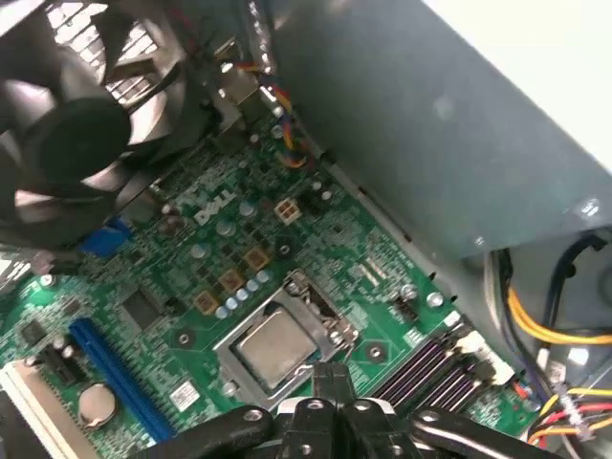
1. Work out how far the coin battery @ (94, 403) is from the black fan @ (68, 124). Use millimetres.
159 mm
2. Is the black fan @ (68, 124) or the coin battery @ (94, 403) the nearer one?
the black fan
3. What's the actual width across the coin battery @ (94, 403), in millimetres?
22 mm
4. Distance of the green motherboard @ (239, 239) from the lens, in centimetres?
21.8 cm
